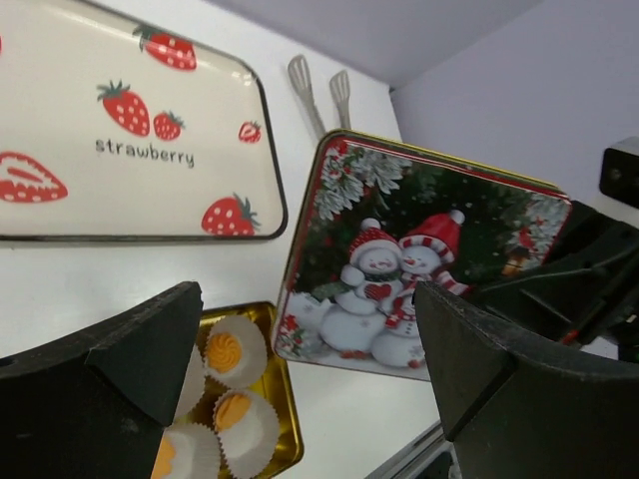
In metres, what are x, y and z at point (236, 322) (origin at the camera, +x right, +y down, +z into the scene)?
(-0.093, 0.084, 0.421)

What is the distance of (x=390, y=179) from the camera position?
233 mm

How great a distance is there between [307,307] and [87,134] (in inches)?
11.52

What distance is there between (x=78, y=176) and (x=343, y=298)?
0.932 feet

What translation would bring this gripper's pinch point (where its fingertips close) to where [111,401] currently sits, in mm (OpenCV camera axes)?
(-41, 18, -64)

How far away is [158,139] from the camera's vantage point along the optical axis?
17.28 inches

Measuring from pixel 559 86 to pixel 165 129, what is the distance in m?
0.687

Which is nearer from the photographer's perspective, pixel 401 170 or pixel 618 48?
pixel 401 170

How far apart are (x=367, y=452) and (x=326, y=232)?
42.6 centimetres

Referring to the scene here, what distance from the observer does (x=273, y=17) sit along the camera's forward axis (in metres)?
0.631

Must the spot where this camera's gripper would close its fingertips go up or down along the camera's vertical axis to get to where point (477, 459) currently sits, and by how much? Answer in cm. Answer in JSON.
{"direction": "down", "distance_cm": 3.5}

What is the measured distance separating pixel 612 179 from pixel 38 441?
0.368 meters

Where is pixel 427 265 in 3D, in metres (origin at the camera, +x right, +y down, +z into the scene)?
(0.070, 0.014, 0.259)

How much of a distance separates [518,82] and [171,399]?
0.848 metres

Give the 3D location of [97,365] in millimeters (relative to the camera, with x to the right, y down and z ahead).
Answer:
(-47, 25, 80)

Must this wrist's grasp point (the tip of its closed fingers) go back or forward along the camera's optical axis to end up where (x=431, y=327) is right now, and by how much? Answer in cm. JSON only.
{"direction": "back", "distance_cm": 2.2}

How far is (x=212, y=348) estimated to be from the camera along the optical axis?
1.328 feet

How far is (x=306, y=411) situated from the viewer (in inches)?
19.24

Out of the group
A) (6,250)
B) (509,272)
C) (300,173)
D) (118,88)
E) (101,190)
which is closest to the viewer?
(509,272)

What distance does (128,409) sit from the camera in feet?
0.305

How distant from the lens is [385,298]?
271 mm

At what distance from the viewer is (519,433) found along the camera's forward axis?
0.238 feet

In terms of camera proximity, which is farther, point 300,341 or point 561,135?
point 561,135

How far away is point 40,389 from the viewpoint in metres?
0.064

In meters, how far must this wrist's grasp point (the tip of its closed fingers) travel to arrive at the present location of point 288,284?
0.118

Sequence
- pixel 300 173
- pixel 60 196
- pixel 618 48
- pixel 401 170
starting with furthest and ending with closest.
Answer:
pixel 618 48, pixel 300 173, pixel 60 196, pixel 401 170

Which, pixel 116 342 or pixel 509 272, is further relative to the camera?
pixel 509 272
